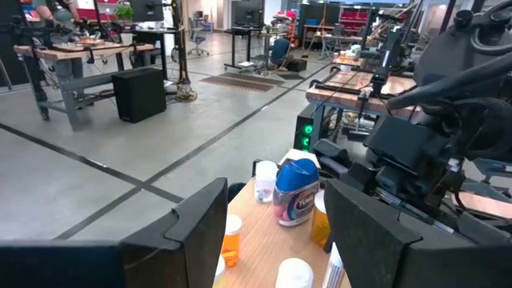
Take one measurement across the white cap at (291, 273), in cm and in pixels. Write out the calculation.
Physical size ≈ 3.1 cm
Edge pixels: (278, 273), (312, 273)
Size in the image = 312 - 278 = 34 px
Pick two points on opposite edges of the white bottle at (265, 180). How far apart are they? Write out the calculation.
Physical size ≈ 6.8 cm
Edge pixels: (263, 202), (267, 161)
Size in the image = √((267 - 263)² + (202 - 161)²) = 41 px
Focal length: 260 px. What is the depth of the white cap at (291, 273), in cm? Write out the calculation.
Depth = focal length · physical size / size in the image = 260 · 3.1 / 34 = 23.7 cm
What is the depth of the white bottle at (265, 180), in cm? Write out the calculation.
Depth = focal length · physical size / size in the image = 260 · 6.8 / 41 = 43.1 cm
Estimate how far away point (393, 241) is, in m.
0.062
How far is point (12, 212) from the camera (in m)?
1.720
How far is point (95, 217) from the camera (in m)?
1.715
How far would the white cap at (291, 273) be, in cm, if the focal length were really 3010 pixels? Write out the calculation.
Depth = focal length · physical size / size in the image = 3010 · 3.1 / 34 = 274.4 cm
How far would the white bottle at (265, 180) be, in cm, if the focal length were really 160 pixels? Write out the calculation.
Depth = focal length · physical size / size in the image = 160 · 6.8 / 41 = 26.5 cm
